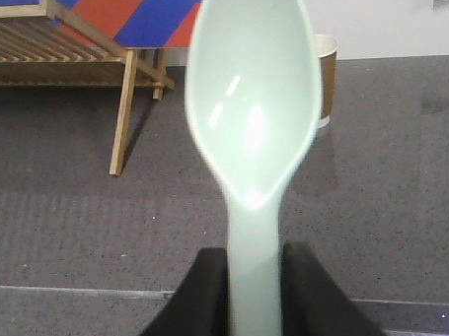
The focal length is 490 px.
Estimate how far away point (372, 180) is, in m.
0.660
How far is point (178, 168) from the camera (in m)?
0.732
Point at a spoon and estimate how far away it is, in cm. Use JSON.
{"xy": [253, 74], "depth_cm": 13.8}
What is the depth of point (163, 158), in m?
0.760
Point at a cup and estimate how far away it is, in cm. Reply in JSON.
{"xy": [327, 44], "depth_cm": 74.5}
